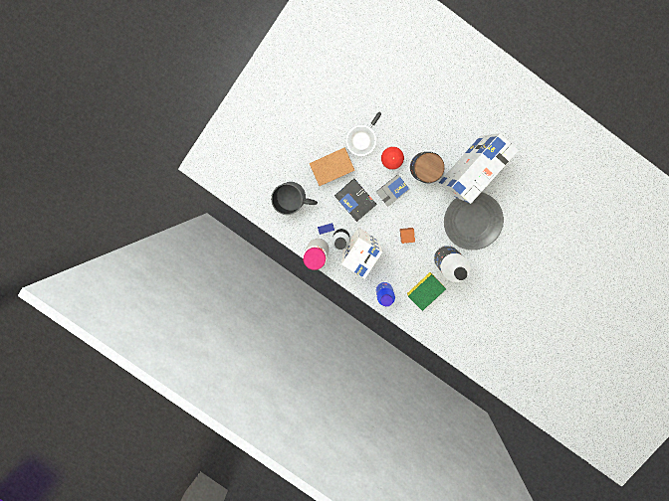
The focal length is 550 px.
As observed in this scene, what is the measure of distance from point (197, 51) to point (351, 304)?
4.254 feet

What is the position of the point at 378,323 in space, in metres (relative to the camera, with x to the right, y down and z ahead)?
(0.203, 0.335, 2.533)

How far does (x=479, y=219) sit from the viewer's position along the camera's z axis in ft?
4.929

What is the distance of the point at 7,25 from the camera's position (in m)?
2.358

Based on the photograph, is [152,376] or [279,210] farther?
[279,210]

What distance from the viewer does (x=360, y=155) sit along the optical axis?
1466 mm

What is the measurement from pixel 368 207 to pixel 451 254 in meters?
0.258

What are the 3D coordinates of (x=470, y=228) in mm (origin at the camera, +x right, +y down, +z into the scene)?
(369, -61, 1507)

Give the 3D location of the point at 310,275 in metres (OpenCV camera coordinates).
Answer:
(-0.110, 0.115, 2.505)

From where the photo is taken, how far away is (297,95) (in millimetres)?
1466

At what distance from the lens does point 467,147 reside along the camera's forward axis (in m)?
1.475

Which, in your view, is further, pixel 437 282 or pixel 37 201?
pixel 37 201

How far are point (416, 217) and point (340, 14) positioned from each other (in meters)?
0.565

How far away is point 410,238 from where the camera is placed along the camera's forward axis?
4.874 feet

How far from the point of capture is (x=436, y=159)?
1.382 m

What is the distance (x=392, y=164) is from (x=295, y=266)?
1152mm

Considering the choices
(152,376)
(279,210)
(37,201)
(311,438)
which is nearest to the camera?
(152,376)

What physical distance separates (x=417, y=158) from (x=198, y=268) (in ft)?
2.691

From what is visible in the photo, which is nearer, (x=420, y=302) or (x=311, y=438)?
(x=311, y=438)

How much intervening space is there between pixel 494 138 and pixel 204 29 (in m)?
1.557

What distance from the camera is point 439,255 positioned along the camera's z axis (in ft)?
4.762

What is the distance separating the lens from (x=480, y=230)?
1507mm

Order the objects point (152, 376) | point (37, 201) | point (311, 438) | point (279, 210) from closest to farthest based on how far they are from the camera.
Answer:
point (152, 376), point (311, 438), point (279, 210), point (37, 201)
